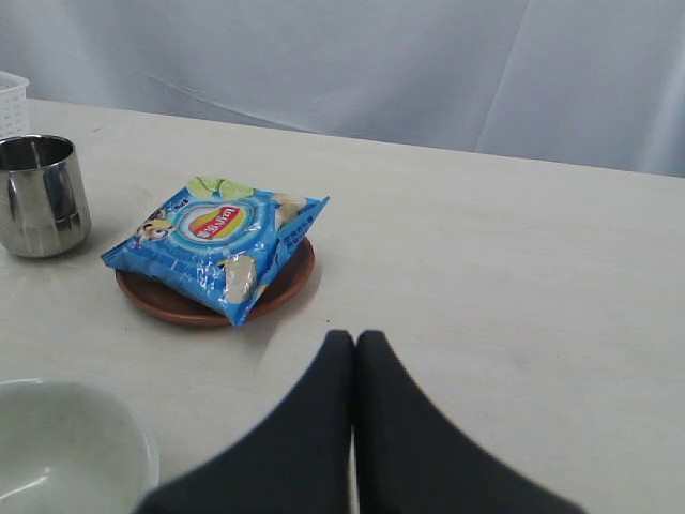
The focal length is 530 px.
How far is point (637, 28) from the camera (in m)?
0.782
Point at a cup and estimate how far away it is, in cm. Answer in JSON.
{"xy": [41, 195], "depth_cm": 41.1}
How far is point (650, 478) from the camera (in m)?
0.312
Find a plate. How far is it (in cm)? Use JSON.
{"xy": [161, 301], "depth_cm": 39.1}
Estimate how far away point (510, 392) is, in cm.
35.8
